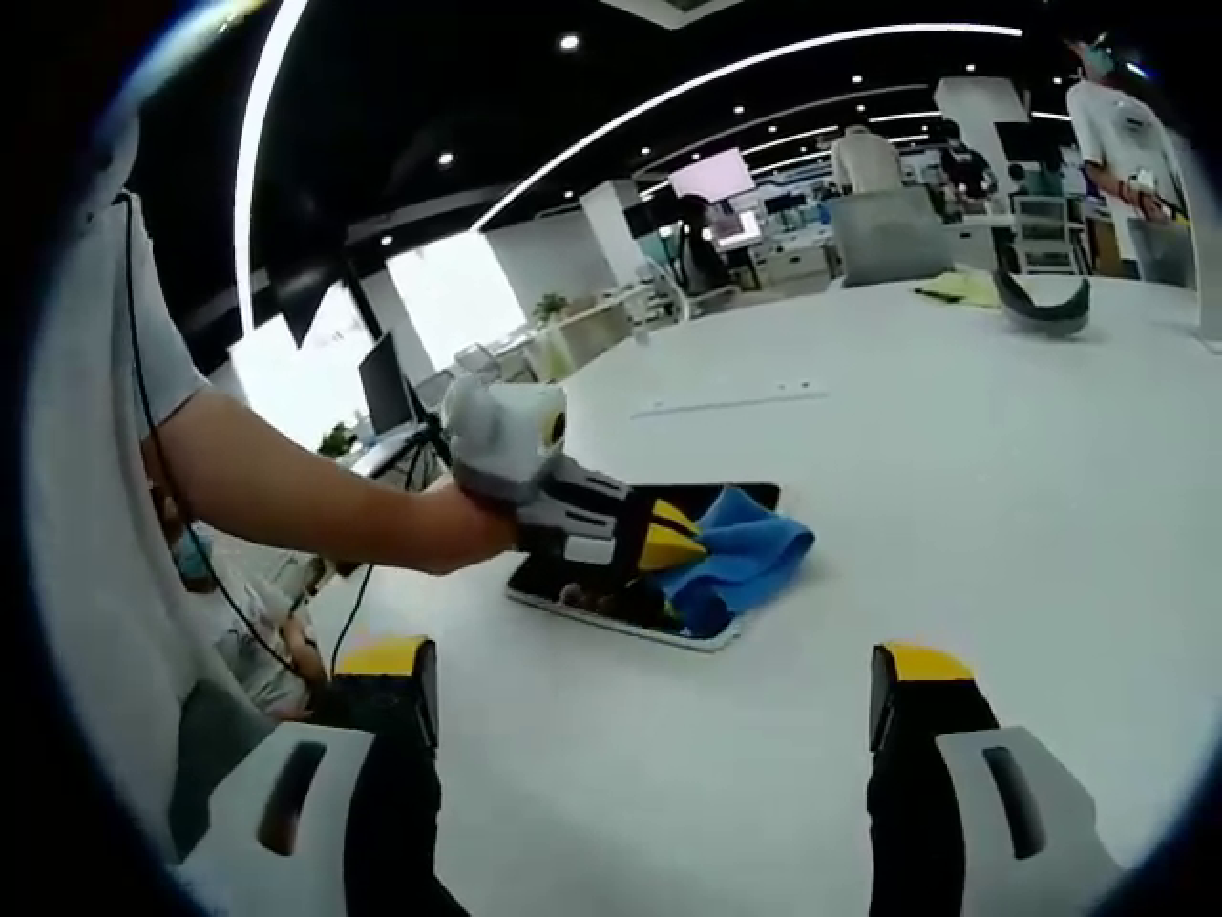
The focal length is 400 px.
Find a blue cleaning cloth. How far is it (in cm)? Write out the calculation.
Location: (757, 545)
Endpoints: (685, 624), (772, 514)
Apparent size = sqrt((772 - 685)**2 + (624 - 514)**2) = 140 px
True size ~ 8.8 cm
Distance = focal length * true size / apparent size = 400 * 8.8 / 140 = 25.1 cm
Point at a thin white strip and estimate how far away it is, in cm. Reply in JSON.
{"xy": [596, 134], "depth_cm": 318.9}
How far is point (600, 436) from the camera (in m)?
0.602
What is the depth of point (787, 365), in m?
0.549
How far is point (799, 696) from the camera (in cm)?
17.1
